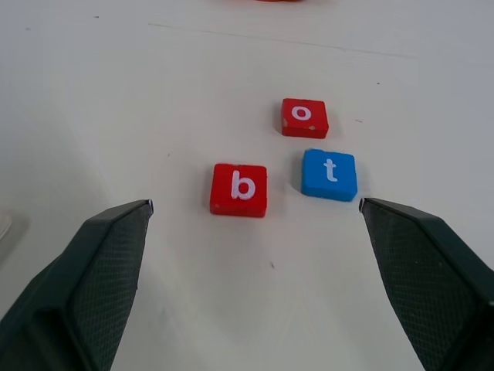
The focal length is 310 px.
The small blue tile is approximately 3.2 centimeters in width.
The distance from the camera to the small blue tile is 18.5 centimeters.
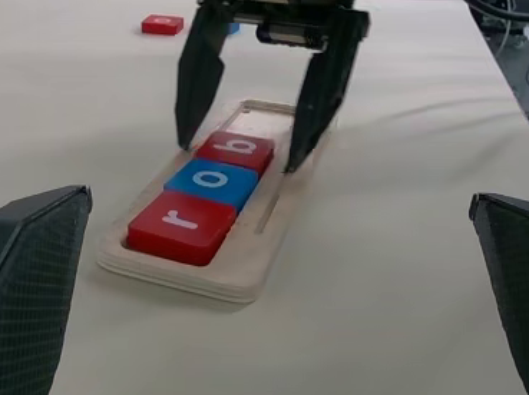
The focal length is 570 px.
The distance from the camera to the small blue tile seen at (220, 182) is 22.4 centimeters.
